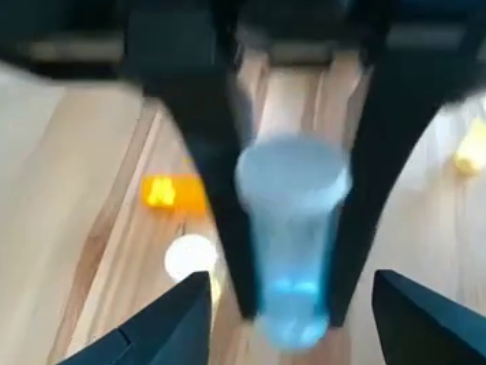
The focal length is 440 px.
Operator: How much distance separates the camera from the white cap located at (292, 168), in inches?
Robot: 4.1in
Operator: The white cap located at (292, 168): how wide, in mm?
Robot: 26mm
